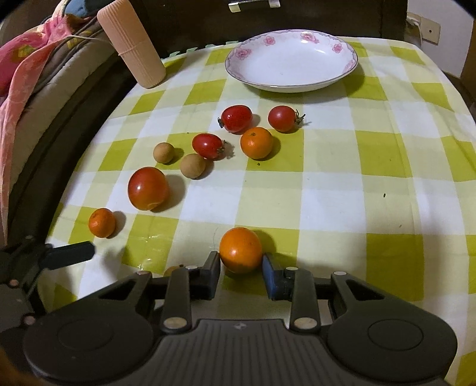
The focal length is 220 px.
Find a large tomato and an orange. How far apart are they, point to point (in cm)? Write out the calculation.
Large tomato: pixel (148, 188), depth ~ 19.2 cm
Orange: pixel (241, 249), depth ~ 13.5 cm
Difference in the image plane ~ 9.6 cm
Depth difference = 19.2 - 13.5 = 5.7 cm
Straight-line distance = sqrt(difference in the image plane**2 + depth difference**2) = sqrt(9.6**2 + 5.7**2) = 11.2 cm
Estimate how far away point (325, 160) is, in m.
0.199
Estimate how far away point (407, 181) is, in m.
0.165
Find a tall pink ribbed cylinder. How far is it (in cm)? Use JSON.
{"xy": [132, 43], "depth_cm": 25.2}
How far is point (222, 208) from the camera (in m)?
0.203
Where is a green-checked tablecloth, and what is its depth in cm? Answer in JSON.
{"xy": [327, 190], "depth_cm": 18.6}
